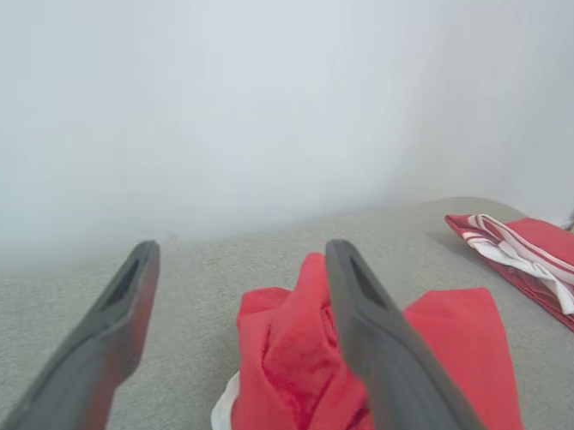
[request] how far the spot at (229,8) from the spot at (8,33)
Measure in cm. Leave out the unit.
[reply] 21.6
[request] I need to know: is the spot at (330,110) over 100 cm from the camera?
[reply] No
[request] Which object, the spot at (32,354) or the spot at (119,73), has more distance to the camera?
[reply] spot at (119,73)
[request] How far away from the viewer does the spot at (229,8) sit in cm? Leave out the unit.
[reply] 44.2
